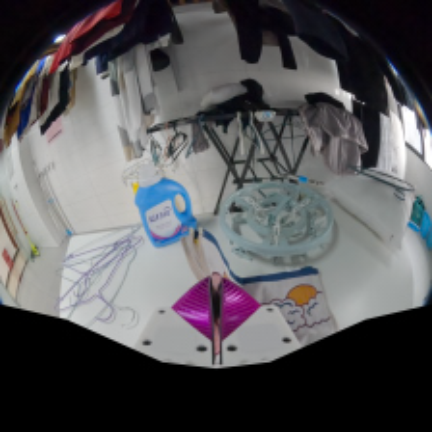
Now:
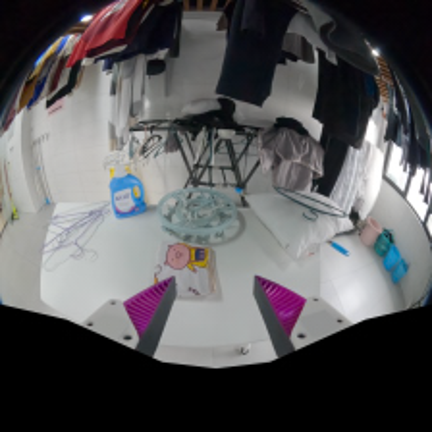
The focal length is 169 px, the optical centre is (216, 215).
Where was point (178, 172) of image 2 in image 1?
[211, 174]
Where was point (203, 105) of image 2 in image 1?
[226, 91]
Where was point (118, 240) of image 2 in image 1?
[168, 283]
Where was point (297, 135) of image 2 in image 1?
[336, 109]
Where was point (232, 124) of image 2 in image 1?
[266, 106]
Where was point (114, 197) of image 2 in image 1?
[147, 218]
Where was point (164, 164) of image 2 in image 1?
[194, 167]
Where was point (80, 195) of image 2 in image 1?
[104, 221]
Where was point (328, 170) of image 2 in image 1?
[369, 143]
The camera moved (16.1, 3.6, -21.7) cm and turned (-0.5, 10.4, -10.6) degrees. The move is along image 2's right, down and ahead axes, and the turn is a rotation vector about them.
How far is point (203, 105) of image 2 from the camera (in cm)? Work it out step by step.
In image 1: (226, 91)
Lens distortion: too large to triangulate
Depth ≈ 113.1 cm
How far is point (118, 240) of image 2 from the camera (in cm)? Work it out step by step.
In image 1: (168, 283)
Lens distortion: too large to triangulate
Depth ≈ 55.3 cm
